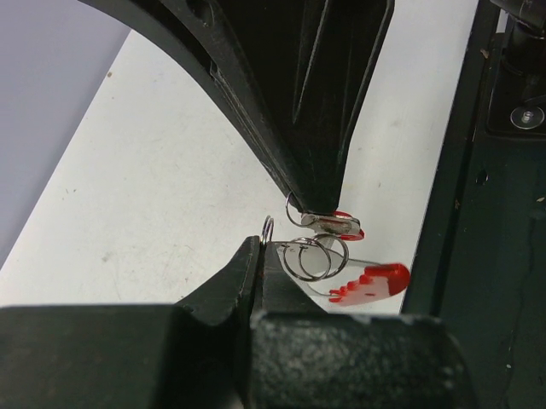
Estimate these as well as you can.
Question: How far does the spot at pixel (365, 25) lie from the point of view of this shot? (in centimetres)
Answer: ~11.3 centimetres.

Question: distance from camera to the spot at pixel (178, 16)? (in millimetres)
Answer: ~94 millimetres.

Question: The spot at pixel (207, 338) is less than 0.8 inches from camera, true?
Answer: No.

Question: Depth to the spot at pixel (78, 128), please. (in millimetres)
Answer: ~709 millimetres.

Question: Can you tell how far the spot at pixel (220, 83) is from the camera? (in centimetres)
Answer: ~11.9 centimetres.

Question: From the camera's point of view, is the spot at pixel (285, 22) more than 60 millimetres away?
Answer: Yes.

